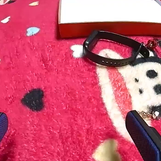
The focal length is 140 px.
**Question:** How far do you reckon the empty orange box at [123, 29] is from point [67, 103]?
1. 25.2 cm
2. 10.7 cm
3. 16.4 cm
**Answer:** 3.

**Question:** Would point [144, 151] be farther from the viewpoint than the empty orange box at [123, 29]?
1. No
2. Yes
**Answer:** 1.

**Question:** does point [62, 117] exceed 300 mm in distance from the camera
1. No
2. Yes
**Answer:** 1.

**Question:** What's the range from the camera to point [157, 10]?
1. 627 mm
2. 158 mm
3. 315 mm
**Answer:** 3.

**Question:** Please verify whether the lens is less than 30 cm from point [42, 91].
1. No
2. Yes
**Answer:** 2.

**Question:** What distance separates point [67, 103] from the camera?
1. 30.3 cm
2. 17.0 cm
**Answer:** 2.

